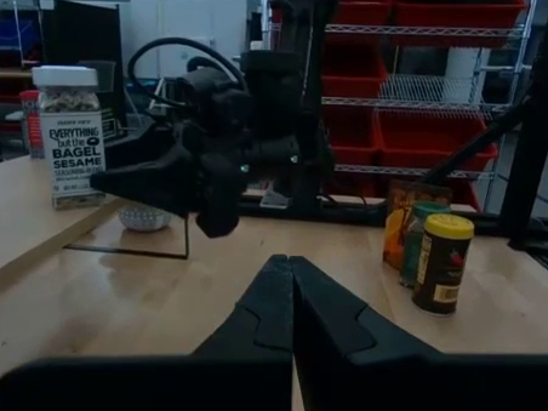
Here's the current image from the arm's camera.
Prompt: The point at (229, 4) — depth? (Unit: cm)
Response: ~397.0 cm

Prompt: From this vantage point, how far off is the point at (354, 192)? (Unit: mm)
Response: ~1984 mm

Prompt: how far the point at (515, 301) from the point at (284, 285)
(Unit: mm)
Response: ~519 mm

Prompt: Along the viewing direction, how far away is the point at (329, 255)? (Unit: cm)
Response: ~59.9 cm

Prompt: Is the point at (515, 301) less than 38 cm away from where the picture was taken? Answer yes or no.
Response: no

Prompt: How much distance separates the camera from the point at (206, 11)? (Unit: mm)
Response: ~4001 mm

